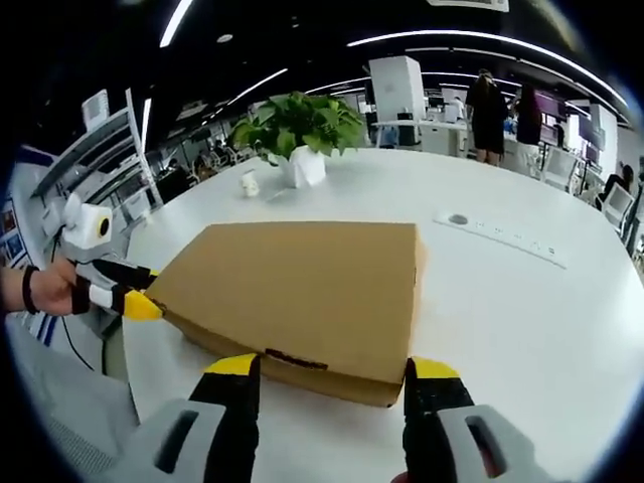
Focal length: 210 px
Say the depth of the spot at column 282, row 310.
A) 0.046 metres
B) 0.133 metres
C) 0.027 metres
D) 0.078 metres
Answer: B
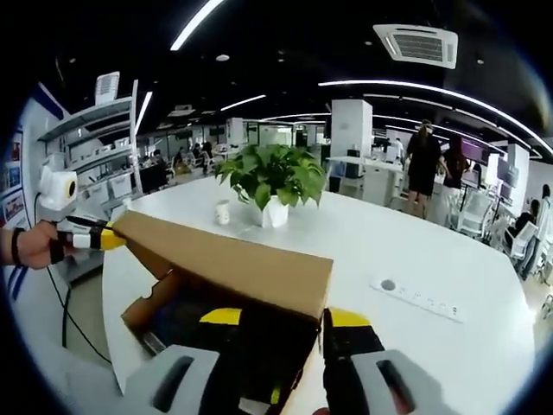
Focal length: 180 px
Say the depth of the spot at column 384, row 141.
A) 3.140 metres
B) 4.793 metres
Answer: B
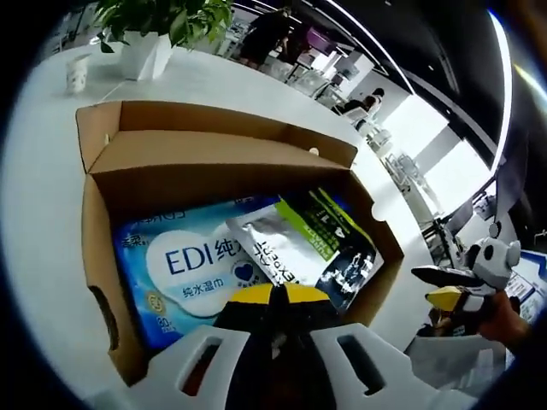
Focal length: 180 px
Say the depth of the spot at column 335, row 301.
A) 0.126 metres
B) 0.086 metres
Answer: A
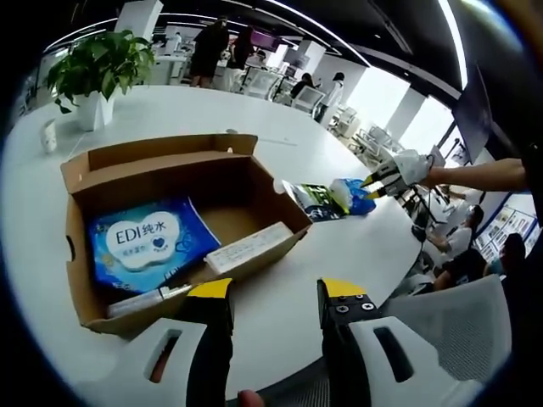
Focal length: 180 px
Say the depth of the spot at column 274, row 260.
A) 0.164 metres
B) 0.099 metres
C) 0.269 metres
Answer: C
